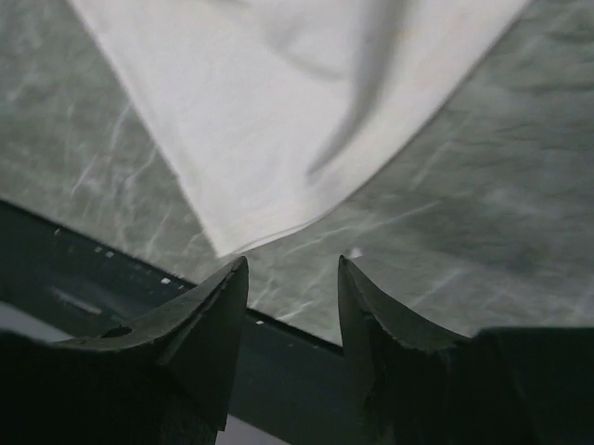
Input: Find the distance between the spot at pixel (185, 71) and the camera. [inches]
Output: 7.8in
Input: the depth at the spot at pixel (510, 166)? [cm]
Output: 16.4cm
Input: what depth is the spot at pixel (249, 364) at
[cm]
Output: 27.9cm
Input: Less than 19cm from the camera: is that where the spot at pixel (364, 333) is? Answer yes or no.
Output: yes
